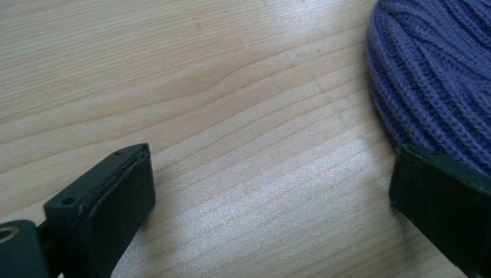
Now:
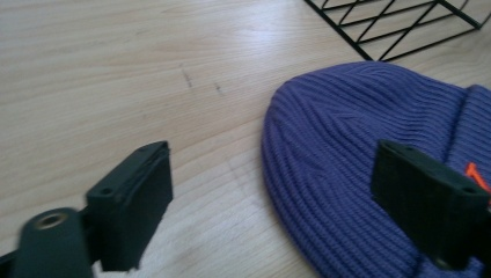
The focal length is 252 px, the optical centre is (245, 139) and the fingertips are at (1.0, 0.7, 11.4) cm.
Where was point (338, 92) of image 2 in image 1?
out of view
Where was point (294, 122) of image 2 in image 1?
[430, 12]
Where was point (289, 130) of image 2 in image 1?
[423, 23]
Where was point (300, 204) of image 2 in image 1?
[438, 138]
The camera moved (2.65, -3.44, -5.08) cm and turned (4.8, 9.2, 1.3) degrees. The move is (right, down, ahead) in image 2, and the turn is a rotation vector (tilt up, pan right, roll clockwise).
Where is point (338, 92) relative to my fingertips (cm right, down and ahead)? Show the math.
Match in image 1: out of view, so can't triangulate
Estimated depth ≈ 19.7 cm
Right of the camera = (x - centre x) × depth / focal length = (338 - 245) × 19.7 / 252 = 7.3 cm
Down from the camera = (y - centre y) × depth / focal length = (92 - 139) × 19.7 / 252 = -3.7 cm
Offset = (right, down, depth) - fingertips = (7.3, -3.7, 19.7) - (1.0, 0.7, 11.4) = (6.3, -4.4, 8.3) cm
If I closed now, would that point be between the fingertips? no
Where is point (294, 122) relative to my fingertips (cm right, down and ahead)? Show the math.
Match in image 1: (430, 12)
Lens distortion: small
Without the rotation = (430, 12) rotated by (-4.8, -9.2, -1.3) degrees = (367, 44)
Disparity in y = 44 - 122 = -78 px
Pixels from centre = 44 - 139 = -95 px
Depth = (focal length × move down - pixels from centre × move ahead) / disparity = (252 × (-3.44) - (-95) × (-5.08)) / (-78) = (-866.88 - 482.6) / (-78) = -1349.48 / (-78) = 17.3 cm
Right of the camera = (x - centre x) × depth / focal length = (294 - 245) × 17.3 / 252 = 3.4 cm
Down from the camera = (y - centre y) × depth / focal length = (122 - 139) × 17.3 / 252 = -1.2 cm
Offset = (right, down, depth) - fingertips = (3.4, -1.2, 17.3) - (1.0, 0.7, 11.4) = (2.4, -1.9, 5.9) cm
If I closed now, would that point be between the fingertips? no
